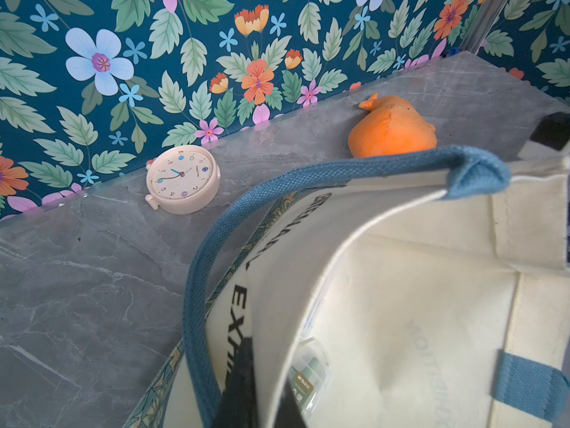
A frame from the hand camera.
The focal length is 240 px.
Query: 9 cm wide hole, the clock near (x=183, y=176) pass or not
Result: No.
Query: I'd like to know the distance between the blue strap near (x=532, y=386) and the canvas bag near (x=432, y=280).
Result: approx 9.3 cm
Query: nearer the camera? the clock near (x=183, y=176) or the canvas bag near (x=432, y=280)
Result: Going with the canvas bag.
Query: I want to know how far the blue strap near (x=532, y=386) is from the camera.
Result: About 18.6 cm.
